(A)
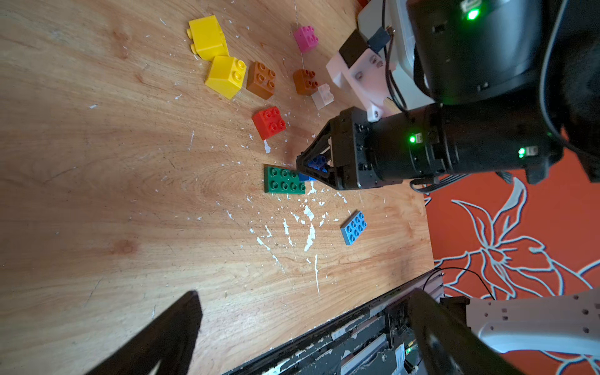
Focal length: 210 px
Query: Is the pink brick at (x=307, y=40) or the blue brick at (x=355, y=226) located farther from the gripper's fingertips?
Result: The pink brick
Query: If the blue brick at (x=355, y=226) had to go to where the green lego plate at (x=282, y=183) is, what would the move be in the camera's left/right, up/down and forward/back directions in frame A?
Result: Left by 4.7 inches; up by 2.8 inches; back by 3.8 inches
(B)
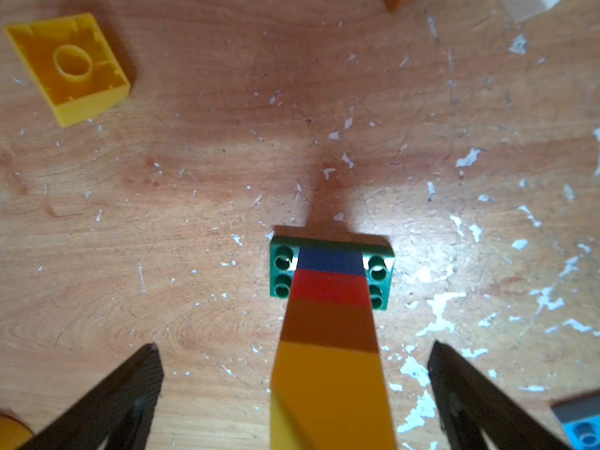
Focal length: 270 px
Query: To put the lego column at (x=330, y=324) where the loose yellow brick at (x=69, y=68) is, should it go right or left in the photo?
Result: Left
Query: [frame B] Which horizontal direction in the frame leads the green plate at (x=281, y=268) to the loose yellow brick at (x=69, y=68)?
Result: Left
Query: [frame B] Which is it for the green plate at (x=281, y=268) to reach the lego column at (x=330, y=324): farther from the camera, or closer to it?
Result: Closer
